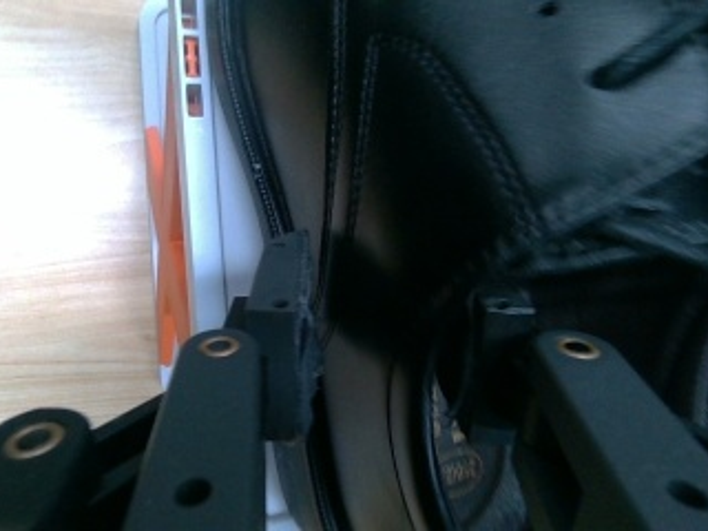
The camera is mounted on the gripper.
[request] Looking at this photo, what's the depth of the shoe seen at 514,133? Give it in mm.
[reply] 88 mm, roughly.
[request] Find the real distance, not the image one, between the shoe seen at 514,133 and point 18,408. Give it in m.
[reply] Just about 0.306 m.
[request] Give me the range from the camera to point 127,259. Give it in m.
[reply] The camera is 0.286 m from point 127,259.
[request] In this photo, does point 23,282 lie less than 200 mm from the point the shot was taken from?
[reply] No.
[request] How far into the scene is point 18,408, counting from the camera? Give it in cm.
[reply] Approximately 26.5 cm.
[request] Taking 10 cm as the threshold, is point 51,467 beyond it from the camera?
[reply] No.
